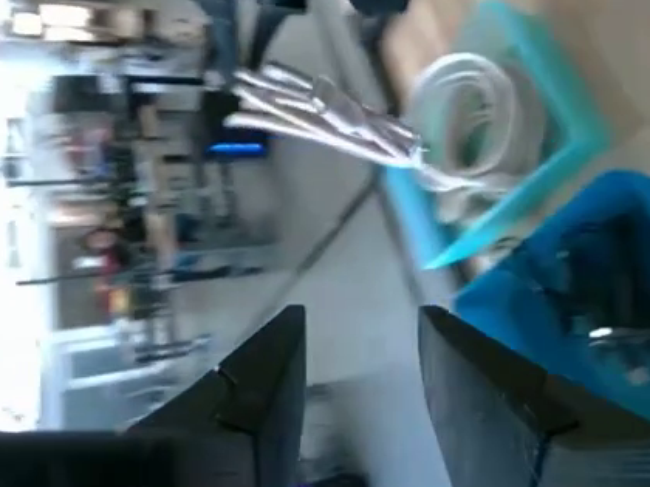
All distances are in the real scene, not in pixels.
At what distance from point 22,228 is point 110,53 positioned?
5.308ft

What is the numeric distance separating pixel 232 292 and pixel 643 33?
4.507 m

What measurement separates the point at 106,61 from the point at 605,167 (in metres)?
4.479

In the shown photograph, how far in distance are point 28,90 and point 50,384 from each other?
2.398 m

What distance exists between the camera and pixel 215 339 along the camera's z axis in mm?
5085

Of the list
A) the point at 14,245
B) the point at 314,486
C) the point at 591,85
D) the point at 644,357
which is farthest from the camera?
the point at 14,245

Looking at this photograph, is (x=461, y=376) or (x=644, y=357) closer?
(x=461, y=376)

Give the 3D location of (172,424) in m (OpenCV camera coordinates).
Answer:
(-0.018, 0.021, 0.058)

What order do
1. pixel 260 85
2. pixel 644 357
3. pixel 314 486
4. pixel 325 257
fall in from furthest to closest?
pixel 325 257, pixel 314 486, pixel 644 357, pixel 260 85

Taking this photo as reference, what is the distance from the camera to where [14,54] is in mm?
3988

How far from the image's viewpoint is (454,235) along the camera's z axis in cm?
65.1

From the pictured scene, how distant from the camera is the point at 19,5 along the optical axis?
429.0cm

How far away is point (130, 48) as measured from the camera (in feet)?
14.057

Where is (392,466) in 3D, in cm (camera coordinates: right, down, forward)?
(33.5, 111.2, 248.6)

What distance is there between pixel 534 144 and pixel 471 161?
4.80 inches

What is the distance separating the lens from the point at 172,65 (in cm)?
446.1

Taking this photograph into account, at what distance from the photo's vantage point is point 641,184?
378 mm

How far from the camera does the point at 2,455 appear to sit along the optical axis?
34 millimetres

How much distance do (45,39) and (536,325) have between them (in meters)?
4.814

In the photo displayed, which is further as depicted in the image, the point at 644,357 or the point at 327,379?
the point at 327,379

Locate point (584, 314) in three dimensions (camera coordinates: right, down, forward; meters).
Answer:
(0.241, 0.066, 0.466)

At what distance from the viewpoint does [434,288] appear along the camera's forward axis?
2.104 metres

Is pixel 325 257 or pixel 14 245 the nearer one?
pixel 325 257
